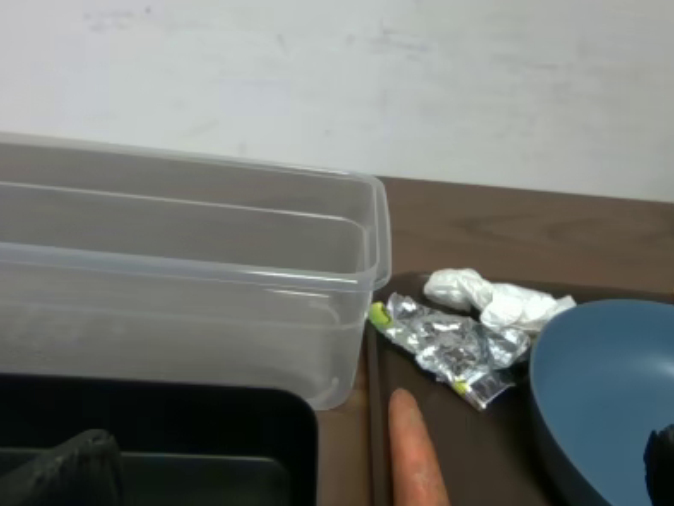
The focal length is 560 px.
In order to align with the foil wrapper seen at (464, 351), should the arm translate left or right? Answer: For the foil wrapper seen at (464, 351), it's right.
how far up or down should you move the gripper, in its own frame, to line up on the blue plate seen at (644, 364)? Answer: Move 5.9in down.
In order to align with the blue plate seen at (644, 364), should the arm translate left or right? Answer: For the blue plate seen at (644, 364), it's right.
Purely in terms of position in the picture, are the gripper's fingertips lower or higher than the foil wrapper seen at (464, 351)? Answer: The gripper's fingertips are lower in the picture.
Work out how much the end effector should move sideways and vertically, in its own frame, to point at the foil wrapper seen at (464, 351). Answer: Go 1.9in to the right and 5.2in down.
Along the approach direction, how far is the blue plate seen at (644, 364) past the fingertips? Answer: Approx. 9.0in.
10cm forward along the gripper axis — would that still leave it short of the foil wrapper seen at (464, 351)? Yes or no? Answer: Yes.
